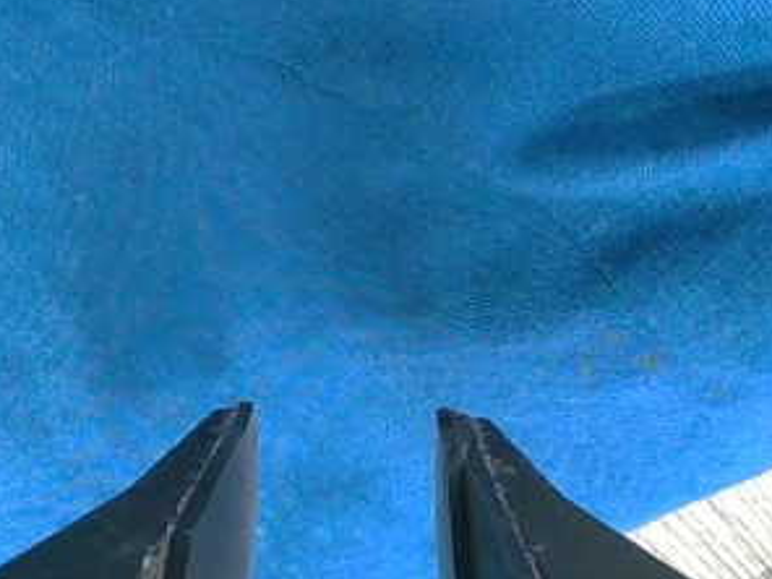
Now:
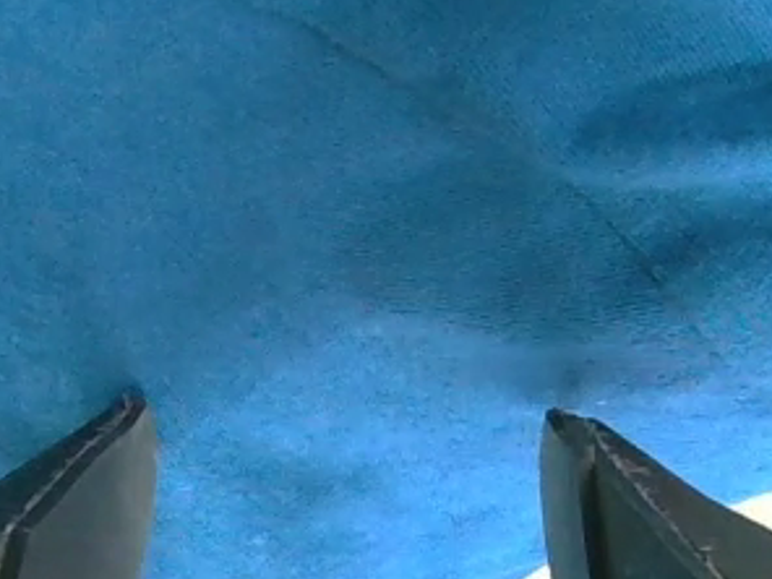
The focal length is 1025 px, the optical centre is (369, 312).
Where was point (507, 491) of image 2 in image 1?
hidden
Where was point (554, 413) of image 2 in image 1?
moved
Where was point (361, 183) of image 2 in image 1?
[339, 194]
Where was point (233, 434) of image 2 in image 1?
hidden
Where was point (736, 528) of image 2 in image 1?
on the gripper
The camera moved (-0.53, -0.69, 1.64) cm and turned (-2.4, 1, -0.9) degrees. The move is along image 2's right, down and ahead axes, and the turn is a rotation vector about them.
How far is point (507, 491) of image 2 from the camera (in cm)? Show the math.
Match in image 1: hidden, so can't triangulate
Depth ≈ 17.5 cm
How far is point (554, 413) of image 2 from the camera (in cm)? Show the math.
Match in image 1: it moved, so can't triangulate
Depth ≈ 14.7 cm
